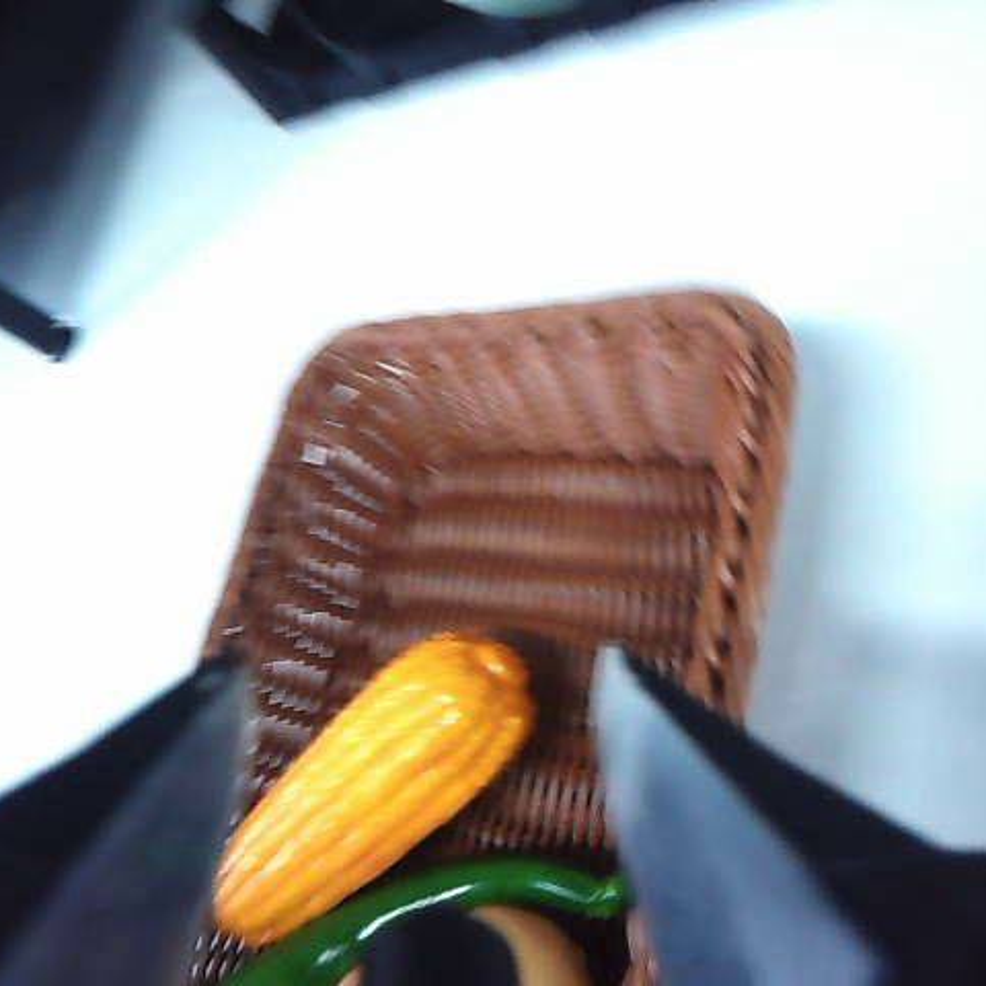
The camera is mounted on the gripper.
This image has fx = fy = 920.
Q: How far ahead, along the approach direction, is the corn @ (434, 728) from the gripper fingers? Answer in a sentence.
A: The forward offset of the corn @ (434, 728) from the gripper's fingertips along the gripper's axis is 5.0 inches.
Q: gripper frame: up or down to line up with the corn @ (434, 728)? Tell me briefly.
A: You'd move down.
